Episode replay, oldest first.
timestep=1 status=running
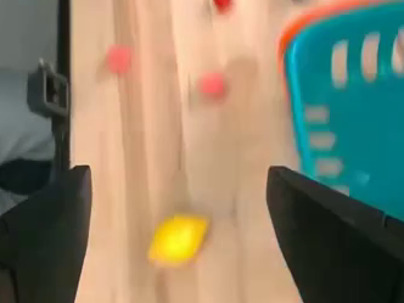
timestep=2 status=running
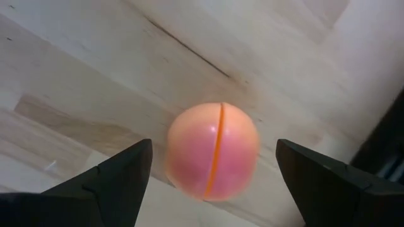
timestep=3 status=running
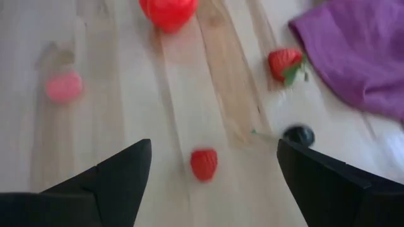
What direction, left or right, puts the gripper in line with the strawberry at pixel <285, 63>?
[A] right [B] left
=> [A] right
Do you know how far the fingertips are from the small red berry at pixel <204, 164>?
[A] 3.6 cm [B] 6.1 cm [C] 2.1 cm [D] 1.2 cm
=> [B] 6.1 cm
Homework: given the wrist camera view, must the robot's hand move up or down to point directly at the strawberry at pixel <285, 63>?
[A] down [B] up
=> [B] up
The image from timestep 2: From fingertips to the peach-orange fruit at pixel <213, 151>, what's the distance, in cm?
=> 0.9 cm
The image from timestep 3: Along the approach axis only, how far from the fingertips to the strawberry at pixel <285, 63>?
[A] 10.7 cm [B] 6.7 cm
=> [A] 10.7 cm
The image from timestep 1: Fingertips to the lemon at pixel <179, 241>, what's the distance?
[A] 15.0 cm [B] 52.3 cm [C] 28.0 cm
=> [C] 28.0 cm
